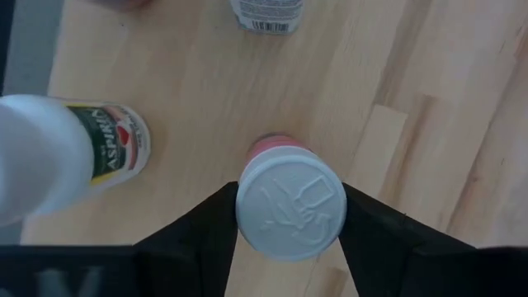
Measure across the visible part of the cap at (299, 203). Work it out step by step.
Real span ~ 3.7 cm
Edges: (236, 203), (346, 203)
Apparent span = 346 - 236 = 110 px
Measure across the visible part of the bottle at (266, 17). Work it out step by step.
Real span ~ 3.3 cm
Edges: (236, 17), (300, 17)
Apparent span = 300 - 236 = 64 px
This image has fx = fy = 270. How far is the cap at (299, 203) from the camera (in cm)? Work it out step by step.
Distance = focal length * real span / apparent span = 270 * 3.7 / 110 = 9.1 cm
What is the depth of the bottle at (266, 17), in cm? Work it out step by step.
Distance = focal length * real span / apparent span = 270 * 3.3 / 64 = 13.9 cm
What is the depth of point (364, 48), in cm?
29.6
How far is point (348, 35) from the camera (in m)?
0.294
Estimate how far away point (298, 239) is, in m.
0.090
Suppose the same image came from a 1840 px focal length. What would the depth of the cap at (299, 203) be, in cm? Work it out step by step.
Distance = focal length * real span / apparent span = 1840 * 3.7 / 110 = 61.9 cm
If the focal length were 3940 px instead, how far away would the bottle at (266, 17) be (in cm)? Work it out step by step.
Distance = focal length * real span / apparent span = 3940 * 3.3 / 64 = 203.2 cm
